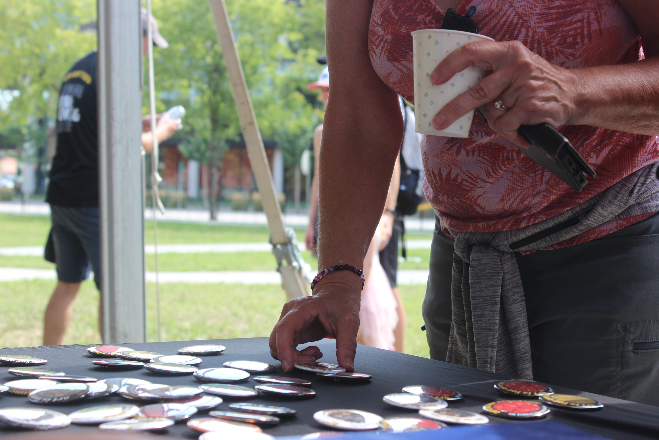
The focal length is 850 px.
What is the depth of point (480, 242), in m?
0.96
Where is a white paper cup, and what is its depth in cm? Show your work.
Pixel: (446, 91)
Opposite edges: (439, 134), (442, 29)
Size in the image = √((442 - 439)² + (134 - 29)²) = 105 px
Actual size ≈ 9.7 cm
Distance from the camera = focal length · actual size / size in the image = 850 · 9.7 / 105 = 78.5 cm
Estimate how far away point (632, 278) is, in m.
0.87
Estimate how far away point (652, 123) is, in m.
0.83
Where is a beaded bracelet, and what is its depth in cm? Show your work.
Pixel: (336, 268)
Opposite edges: (311, 282), (360, 270)
Size in the image = √((360 - 311)² + (282 - 270)²) = 50 px
Actual size ≈ 5.7 cm
Distance from the camera = focal length · actual size / size in the image = 850 · 5.7 / 50 = 96.9 cm
